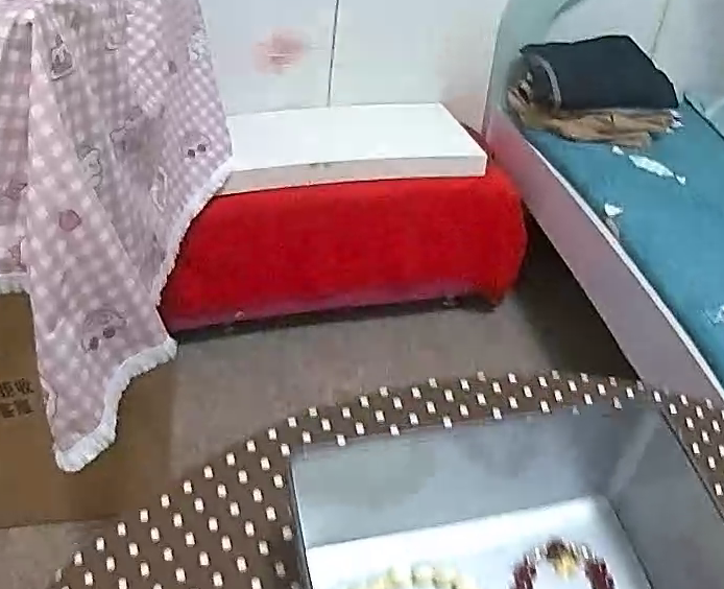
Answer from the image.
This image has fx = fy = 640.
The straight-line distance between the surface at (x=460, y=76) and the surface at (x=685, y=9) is 0.634 m.
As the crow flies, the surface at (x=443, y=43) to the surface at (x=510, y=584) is 1.421 m.
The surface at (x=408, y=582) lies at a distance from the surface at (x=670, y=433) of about 0.119 m.
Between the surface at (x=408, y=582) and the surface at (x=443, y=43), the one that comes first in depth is the surface at (x=408, y=582).
